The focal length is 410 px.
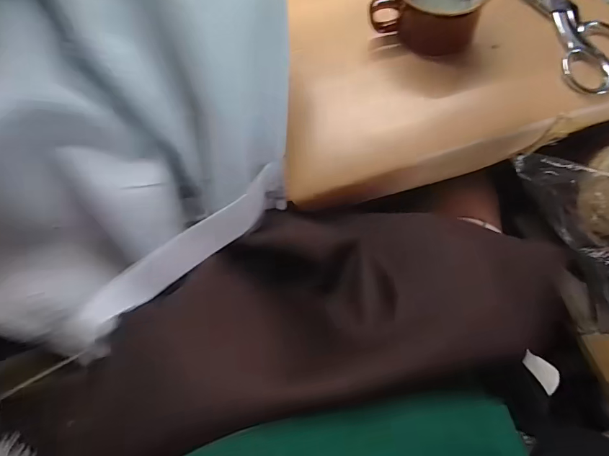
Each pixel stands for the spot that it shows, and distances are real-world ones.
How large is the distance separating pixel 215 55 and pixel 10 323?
0.747 ft

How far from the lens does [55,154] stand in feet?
0.989

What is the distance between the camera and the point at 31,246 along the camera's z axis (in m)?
0.313

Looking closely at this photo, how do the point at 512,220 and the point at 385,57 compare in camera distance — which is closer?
the point at 385,57

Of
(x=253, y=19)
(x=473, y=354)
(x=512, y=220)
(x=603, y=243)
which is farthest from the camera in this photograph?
(x=512, y=220)

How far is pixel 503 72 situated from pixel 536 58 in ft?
0.111

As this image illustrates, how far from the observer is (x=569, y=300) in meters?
0.555

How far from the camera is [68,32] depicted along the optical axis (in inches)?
11.33

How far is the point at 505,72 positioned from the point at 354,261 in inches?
8.98

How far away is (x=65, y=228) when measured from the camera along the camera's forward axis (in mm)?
312

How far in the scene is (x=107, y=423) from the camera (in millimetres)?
239

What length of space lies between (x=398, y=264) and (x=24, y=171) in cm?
26.3

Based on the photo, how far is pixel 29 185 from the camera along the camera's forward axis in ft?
0.993

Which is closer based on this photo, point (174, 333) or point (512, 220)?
point (174, 333)

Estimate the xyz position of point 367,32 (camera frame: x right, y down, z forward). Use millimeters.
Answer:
(65, -195, 388)

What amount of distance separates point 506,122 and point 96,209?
1.119 feet

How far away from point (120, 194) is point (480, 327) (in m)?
0.262

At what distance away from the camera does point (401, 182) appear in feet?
1.190

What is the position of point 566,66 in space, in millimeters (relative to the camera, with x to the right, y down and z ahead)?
(243, -149, 337)

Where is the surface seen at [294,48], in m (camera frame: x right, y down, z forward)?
(-0.008, -0.181, 0.403)

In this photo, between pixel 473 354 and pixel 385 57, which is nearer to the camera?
pixel 473 354

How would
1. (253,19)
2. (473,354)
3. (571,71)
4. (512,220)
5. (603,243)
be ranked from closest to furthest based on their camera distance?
(473,354) < (253,19) < (571,71) < (603,243) < (512,220)

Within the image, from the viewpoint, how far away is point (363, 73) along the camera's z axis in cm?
38.9
